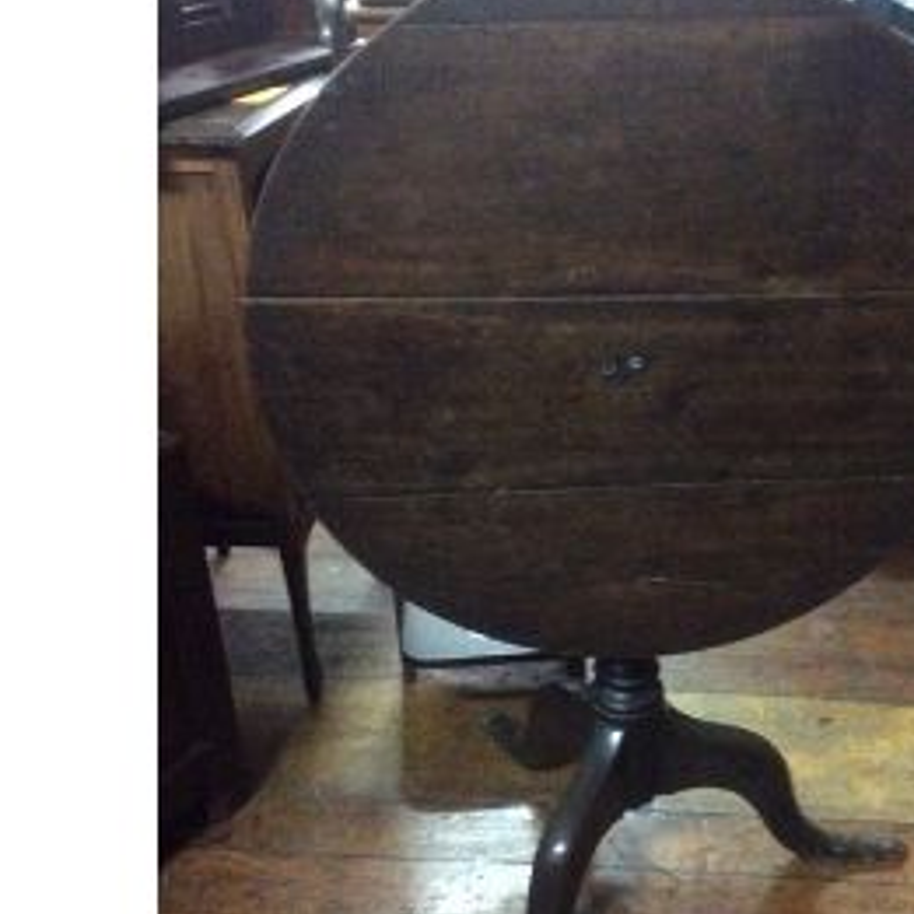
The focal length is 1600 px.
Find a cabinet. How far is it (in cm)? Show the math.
Pixel: (215, 337)
Edge pixels: (201, 113), (313, 695)
Apparent size = √((313 − 201)² + (695 − 113)²) = 593 px
Actual size ≈ 72.8 cm
Depth = focal length × actual size / apparent size = 1600 × 72.8 / 593 = 196.4 cm
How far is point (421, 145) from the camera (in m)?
1.392
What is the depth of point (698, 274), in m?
1.456
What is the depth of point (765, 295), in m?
1.468
